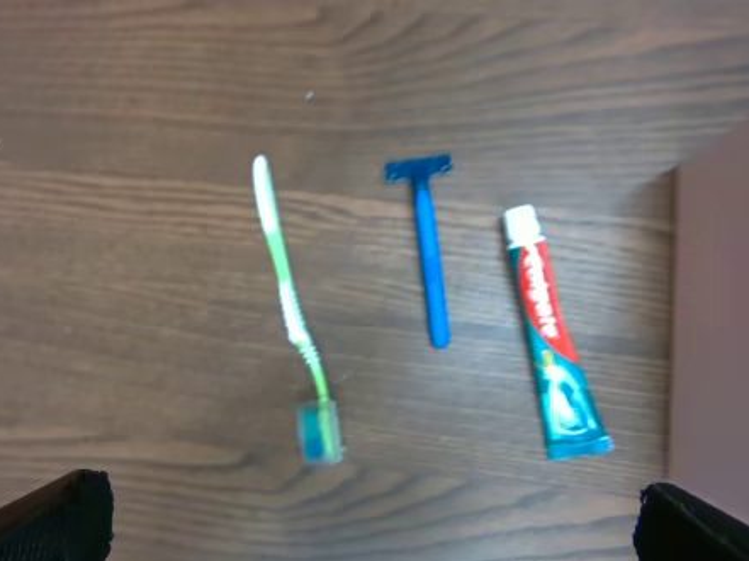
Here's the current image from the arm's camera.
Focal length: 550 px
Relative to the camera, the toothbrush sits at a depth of 319 mm.
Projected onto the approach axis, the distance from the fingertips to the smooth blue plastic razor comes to 260 mm.
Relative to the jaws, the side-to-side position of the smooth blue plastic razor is 25 mm right.
